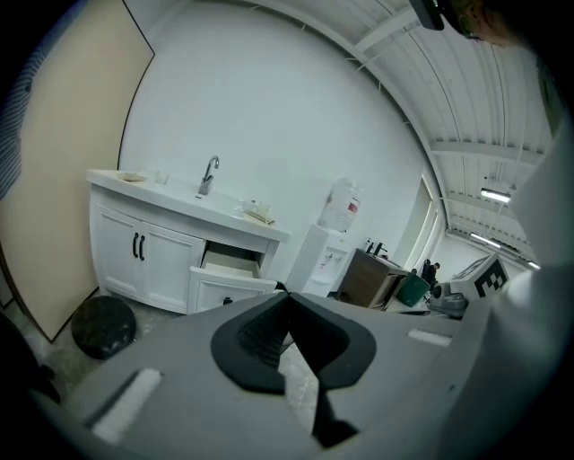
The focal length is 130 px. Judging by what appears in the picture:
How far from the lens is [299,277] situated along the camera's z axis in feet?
3.736

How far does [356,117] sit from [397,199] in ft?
4.055

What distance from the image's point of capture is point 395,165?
140.8 centimetres

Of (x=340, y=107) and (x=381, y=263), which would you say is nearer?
(x=340, y=107)

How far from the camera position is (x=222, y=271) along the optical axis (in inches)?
23.31

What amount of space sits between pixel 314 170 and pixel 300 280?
0.943m

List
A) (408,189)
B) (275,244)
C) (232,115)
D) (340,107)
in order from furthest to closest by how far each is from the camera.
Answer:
(408,189)
(340,107)
(232,115)
(275,244)

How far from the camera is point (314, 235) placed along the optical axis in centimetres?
112.2

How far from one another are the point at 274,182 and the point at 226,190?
0.363 metres

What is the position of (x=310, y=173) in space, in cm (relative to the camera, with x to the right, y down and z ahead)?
(20.0, -46.4, 107.5)

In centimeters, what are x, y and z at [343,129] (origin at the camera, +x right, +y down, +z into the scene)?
(53.9, -94.0, 105.3)

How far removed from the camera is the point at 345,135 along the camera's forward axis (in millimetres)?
1073

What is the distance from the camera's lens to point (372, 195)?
4.509 ft

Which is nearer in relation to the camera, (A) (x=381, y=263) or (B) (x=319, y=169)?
(B) (x=319, y=169)

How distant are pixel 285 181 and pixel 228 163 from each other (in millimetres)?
448

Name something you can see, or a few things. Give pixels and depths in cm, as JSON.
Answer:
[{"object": "white sink cabinet", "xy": [170, 255], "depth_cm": 48.5}, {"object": "drawer", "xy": [231, 267], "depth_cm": 60.3}, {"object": "faucet", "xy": [208, 174], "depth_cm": 76.8}]

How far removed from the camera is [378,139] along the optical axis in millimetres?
1214

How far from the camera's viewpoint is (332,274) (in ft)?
3.627
